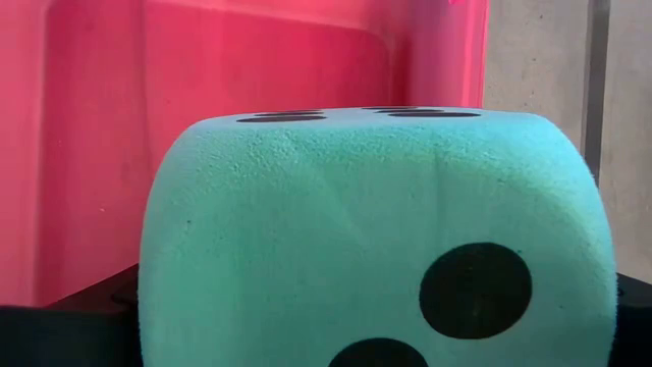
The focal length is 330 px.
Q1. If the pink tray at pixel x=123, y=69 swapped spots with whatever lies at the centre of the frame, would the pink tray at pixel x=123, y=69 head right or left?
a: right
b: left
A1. a

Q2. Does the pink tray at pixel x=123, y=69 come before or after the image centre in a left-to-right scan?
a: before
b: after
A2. a

